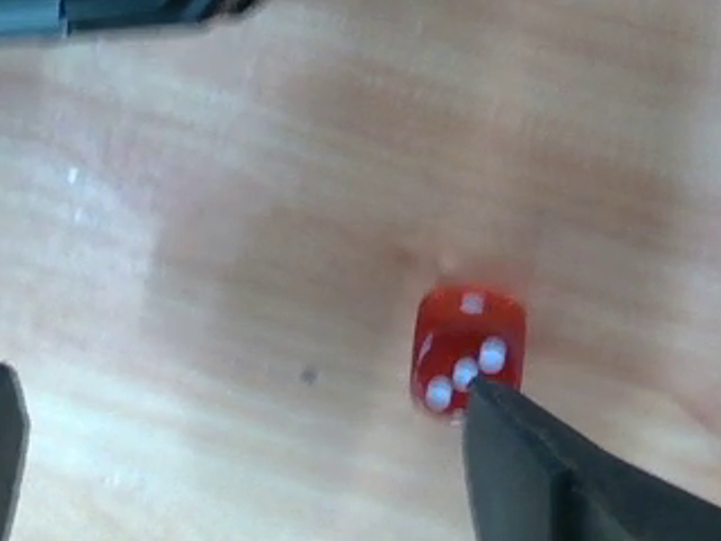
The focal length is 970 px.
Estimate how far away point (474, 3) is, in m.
0.15
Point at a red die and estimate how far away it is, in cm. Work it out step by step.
Location: (469, 323)
Opposite edges: (415, 346), (521, 358)
Span in the image = √((521 - 415)² + (358 - 346)²) = 107 px
Actual span ≈ 1.7 cm
Distance from the camera = focal length × actual span / span in the image = 970 × 1.7 / 107 = 15.4 cm
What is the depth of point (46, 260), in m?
0.18
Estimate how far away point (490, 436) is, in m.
0.13
